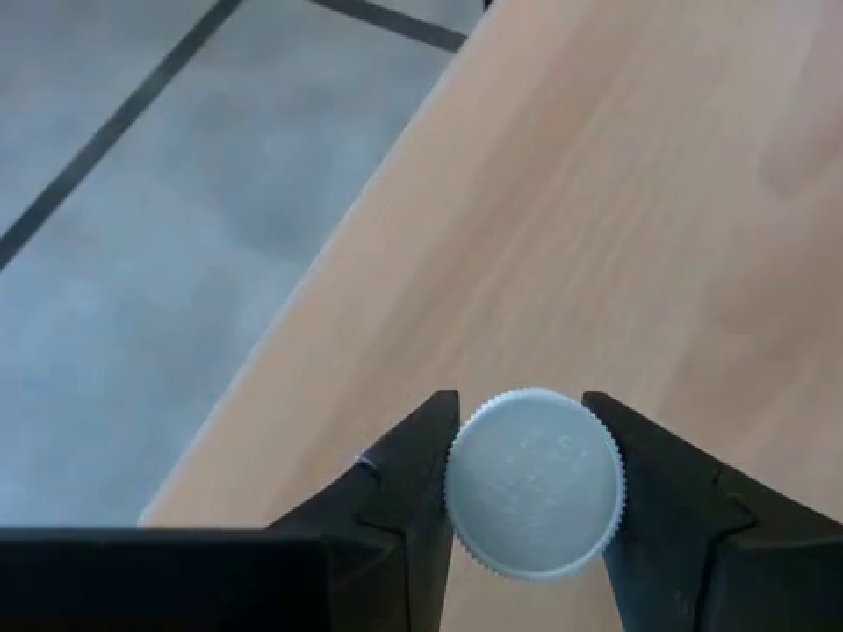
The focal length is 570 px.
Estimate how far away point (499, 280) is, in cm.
17.6
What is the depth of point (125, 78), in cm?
156.4
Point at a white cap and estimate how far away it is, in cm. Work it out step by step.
Pixel: (534, 483)
Edge pixels: (534, 388), (534, 580)
Size in pixels = 580 - 388 = 192 px
Real size ≈ 2.5 cm
Depth = focal length * real size / size in pixels = 570 * 2.5 / 192 = 7.4 cm
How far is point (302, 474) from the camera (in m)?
0.158
